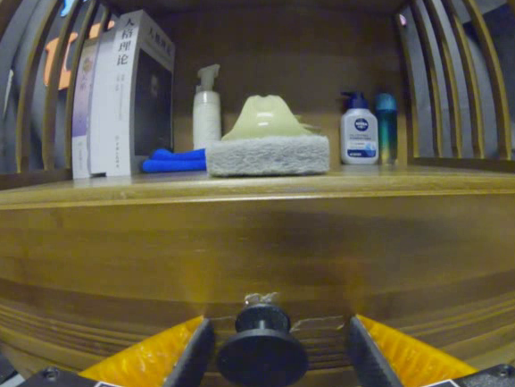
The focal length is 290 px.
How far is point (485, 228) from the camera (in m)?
0.134
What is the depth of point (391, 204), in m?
0.129
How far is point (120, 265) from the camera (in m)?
0.129
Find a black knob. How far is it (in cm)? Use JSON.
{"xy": [261, 357], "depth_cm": 10.1}
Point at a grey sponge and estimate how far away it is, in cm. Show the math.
Position in the image: (261, 155)
Edge pixels: (206, 159), (329, 153)
Size in pixels = √((329 − 206)² + (159 − 153)²) = 123 px
True size ≈ 6.8 cm
Distance = focal length × true size ÷ size in pixels = 290 × 6.8 ÷ 123 = 16.0 cm
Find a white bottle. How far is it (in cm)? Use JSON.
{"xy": [205, 102], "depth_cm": 40.6}
